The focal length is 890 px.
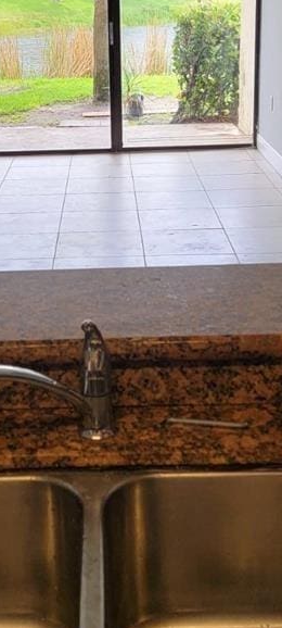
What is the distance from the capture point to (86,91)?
7.51 metres

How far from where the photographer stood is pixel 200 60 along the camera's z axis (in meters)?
7.56

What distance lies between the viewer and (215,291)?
155cm

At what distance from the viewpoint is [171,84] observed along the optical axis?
761cm

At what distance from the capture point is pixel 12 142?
300 inches

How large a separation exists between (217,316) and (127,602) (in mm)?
444

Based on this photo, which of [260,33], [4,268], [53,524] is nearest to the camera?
[53,524]

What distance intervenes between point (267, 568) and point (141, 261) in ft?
11.2

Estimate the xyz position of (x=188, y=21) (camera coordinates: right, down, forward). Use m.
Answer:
(0.41, -2.50, 7.42)

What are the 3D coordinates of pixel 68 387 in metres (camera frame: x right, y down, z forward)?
(-0.11, 0.11, 1.36)

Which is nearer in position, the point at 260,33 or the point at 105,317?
the point at 105,317

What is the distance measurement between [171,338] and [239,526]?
10.9 inches

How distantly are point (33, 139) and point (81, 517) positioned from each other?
6.75 m

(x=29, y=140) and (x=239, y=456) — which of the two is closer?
(x=239, y=456)

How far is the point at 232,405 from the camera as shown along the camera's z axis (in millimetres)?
1376

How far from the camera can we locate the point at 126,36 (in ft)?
24.1

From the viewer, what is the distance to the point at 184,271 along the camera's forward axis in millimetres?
1685

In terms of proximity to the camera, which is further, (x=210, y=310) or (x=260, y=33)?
(x=260, y=33)

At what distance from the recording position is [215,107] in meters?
7.71

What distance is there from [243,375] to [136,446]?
8.4 inches

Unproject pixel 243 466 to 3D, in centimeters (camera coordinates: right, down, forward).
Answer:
(14, 20, 126)

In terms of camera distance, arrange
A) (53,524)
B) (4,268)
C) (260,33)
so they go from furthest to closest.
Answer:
(260,33) > (4,268) > (53,524)

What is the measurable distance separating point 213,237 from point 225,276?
3490 millimetres
